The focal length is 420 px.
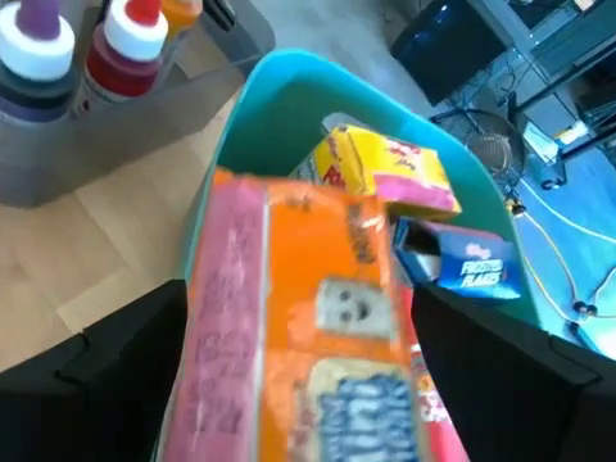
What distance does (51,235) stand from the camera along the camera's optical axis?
216mm

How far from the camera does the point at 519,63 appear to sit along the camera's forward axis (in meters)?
2.63

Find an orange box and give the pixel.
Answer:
(331, 322)

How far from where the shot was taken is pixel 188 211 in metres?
0.28

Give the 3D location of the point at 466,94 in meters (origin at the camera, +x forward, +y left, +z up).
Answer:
(2.810, -1.019, 0.888)

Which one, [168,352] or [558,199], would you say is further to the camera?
[558,199]

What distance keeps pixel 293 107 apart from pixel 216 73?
0.05 m

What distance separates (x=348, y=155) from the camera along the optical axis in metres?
0.20

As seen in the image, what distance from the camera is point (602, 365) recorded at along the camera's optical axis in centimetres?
6.9

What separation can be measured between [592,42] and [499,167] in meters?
2.62

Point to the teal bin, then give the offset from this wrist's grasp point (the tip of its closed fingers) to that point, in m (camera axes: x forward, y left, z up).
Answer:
(280, 64), offset (0.098, 0.013, 0.102)

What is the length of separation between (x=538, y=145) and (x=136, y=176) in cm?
318.0

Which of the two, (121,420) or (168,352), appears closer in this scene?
(121,420)

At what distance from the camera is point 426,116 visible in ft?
8.33

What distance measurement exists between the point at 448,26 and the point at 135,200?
8.695 ft

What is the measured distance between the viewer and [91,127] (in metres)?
0.18

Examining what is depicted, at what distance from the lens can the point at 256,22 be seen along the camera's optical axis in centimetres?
29.6

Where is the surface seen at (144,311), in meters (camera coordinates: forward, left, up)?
(0.081, 0.033, -0.016)

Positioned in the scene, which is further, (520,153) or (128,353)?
(520,153)
